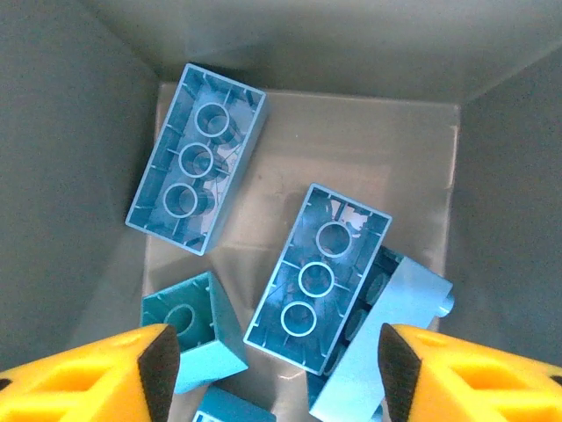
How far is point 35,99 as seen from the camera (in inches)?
3.13

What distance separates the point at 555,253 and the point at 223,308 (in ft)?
0.359

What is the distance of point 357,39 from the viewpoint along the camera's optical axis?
0.321 ft

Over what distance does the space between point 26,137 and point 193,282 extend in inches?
3.27

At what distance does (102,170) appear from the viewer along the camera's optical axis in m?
0.110

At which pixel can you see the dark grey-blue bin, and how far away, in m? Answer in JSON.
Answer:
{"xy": [79, 175], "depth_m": 0.099}

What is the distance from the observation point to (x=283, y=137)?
0.148 metres

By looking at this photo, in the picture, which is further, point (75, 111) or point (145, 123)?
point (145, 123)

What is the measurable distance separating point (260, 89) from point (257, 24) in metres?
0.053

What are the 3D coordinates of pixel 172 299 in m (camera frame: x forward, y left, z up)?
(0.144, 0.043, -0.036)

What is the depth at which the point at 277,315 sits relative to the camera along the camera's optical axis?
12.9cm

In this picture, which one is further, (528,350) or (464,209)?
(464,209)

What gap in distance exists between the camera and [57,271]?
3.67 inches

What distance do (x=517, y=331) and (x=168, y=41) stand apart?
0.138 m

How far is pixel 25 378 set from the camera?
0.063 meters

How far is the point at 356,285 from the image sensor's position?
12.0 cm

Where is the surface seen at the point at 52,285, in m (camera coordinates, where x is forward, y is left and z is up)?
(0.091, 0.060, -0.020)

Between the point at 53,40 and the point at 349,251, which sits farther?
the point at 349,251
